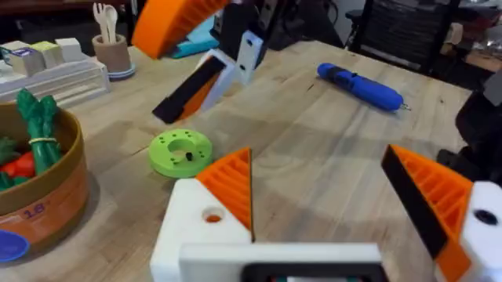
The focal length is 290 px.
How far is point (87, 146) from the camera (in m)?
0.404
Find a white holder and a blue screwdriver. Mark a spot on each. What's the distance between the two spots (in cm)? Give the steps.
White holder: pixel (59, 84), depth ≈ 45.9 cm
Blue screwdriver: pixel (361, 84), depth ≈ 61.5 cm
Difference in the image plane ≈ 54.8 cm
Depth difference = 61.5 - 45.9 = 15.6 cm
Distance = sqrt(difference in the image plane^2 + depth difference^2) = sqrt(54.8^2 + 15.6^2) = 57.0 cm
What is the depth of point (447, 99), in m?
0.699
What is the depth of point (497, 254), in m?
0.094
